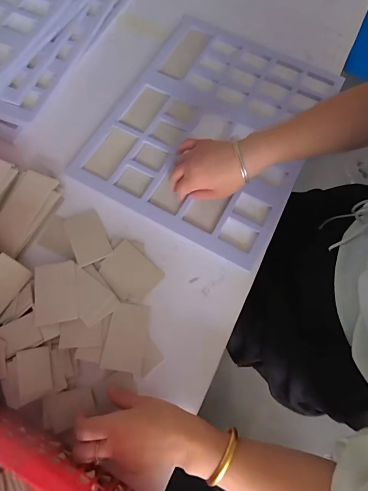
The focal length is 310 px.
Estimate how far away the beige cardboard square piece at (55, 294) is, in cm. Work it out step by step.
Edge pixels: (56, 263), (56, 324)
Real span ~ 8.6 cm
Apparent span = 324 - 263 = 61 px
Distance from the camera = focal length * real span / apparent span = 310 * 8.6 / 61 = 43.7 cm
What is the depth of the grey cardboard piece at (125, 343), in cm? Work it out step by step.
Edge pixels: (134, 304), (119, 371)
Real span ~ 9.7 cm
Apparent span = sqrt((134 - 119)**2 + (371 - 304)**2) = 69 px
Distance from the camera = focal length * real span / apparent span = 310 * 9.7 / 69 = 43.6 cm
